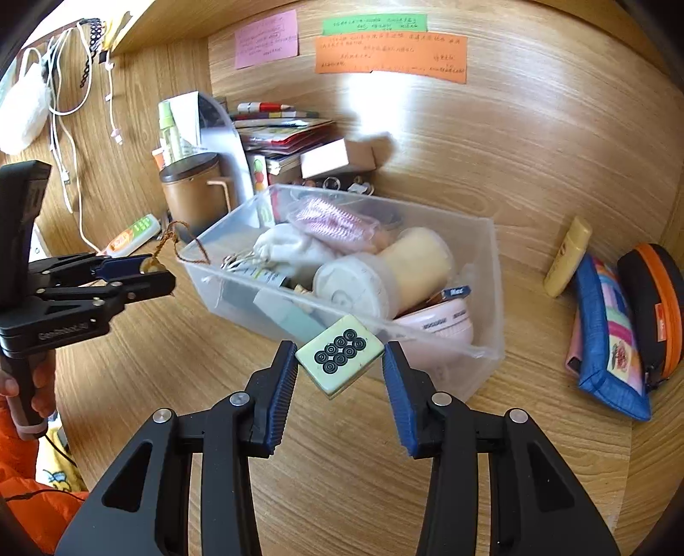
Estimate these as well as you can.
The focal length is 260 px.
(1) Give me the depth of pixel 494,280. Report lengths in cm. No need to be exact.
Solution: approx. 16 centimeters
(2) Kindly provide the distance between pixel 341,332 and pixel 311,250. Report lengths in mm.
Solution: approx. 121 millimeters
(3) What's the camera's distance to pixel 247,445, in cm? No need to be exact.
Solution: approx. 6 centimeters
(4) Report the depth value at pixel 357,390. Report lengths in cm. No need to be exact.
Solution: approx. 19 centimeters
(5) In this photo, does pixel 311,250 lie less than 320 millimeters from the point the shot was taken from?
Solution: yes
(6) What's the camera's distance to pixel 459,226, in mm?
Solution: approx. 240 millimeters
